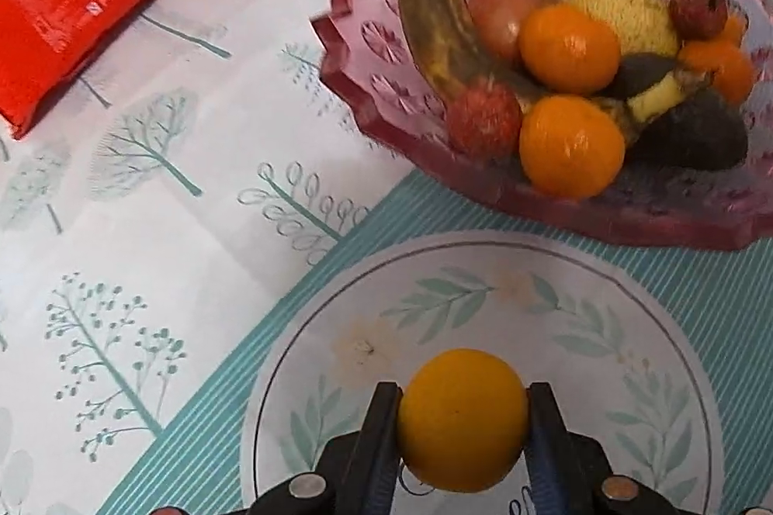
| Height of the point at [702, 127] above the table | 5.4cm. |
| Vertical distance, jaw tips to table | 6.0cm. |
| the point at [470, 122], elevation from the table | 5.7cm. |
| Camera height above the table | 19.3cm. |
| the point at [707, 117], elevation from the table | 5.7cm. |
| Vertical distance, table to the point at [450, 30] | 6.5cm. |
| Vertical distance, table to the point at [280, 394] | 0.0cm. |
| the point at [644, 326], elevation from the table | 0.0cm. |
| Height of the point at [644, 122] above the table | 5.0cm. |
